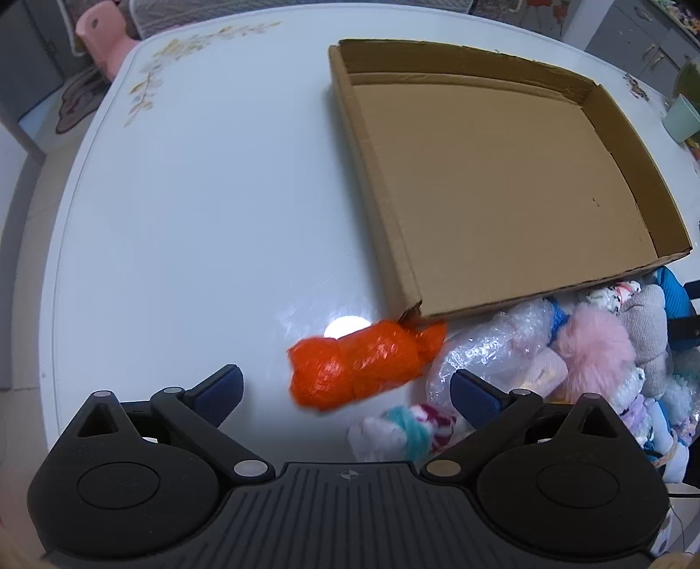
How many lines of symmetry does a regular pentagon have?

A regular pentagon has five lines of symmetry.

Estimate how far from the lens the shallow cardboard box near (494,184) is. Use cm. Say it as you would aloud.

Twenty-one centimetres

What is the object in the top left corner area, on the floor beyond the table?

It looks like a small pink plastic chair.

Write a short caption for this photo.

A robot gripper hovers over a white table holding an open cardboard box and a jumble of colourful items.

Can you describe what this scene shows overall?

A black two-fingered gripper reaches over a white table with a floral design near its edge. An empty, shallow cardboard box sits on the table, with a shiny orange wrapped item and a pile of colourful soft or wrapped things beside it. Parts of a room, including a pink chair and some grey cabinets, can be seen in the background.

